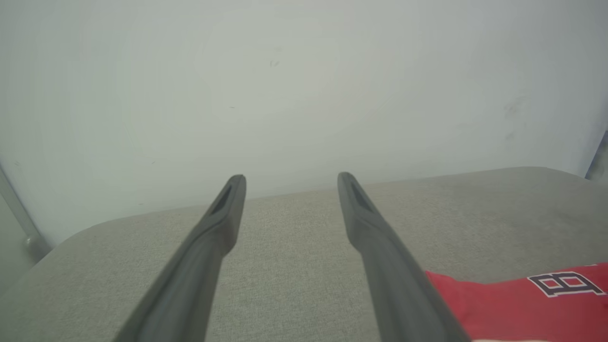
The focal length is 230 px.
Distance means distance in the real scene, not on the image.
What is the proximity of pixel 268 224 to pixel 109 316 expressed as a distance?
21.6 cm

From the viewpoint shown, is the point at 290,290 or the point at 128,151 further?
the point at 128,151

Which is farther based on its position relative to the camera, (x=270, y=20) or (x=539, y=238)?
(x=270, y=20)

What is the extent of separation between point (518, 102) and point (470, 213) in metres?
0.58

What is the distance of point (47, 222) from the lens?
580 mm

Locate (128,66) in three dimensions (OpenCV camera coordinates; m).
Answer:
(-0.377, -0.206, 0.488)

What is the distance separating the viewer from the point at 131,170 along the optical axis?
569 mm

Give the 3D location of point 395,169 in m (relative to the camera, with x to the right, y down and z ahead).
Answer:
(0.274, 0.022, 0.699)

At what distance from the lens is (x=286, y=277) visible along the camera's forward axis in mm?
276

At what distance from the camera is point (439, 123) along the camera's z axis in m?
0.67

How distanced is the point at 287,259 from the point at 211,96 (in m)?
0.41

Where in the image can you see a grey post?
(19, 213)

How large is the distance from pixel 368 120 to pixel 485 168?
1.556ft

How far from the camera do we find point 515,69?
0.66 m

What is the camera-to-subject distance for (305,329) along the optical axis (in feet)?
0.72

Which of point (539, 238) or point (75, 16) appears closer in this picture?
point (539, 238)

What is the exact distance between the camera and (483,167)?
0.76 meters

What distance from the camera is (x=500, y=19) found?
0.60m
